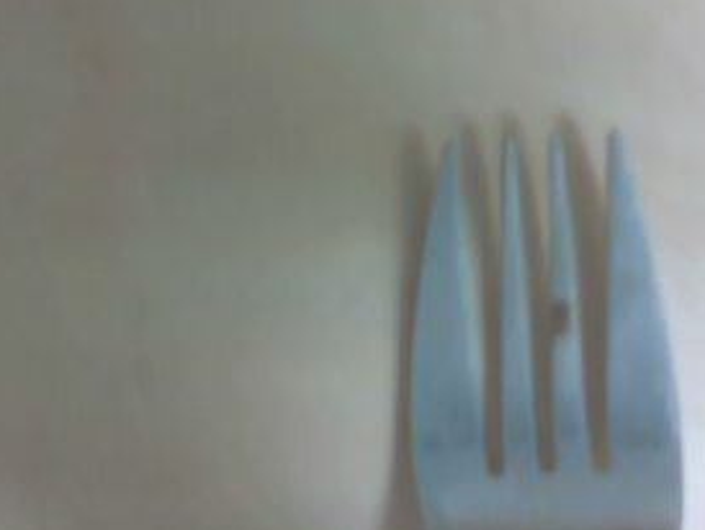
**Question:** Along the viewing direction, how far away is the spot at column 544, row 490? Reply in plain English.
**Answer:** Close to 173 mm.

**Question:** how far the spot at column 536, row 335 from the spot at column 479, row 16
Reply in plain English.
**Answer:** They're about 37 mm apart.

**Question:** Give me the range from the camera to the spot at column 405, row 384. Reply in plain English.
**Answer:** Somewhere near 182 mm.

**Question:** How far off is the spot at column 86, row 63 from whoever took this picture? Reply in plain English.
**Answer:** Depth: 177 mm.

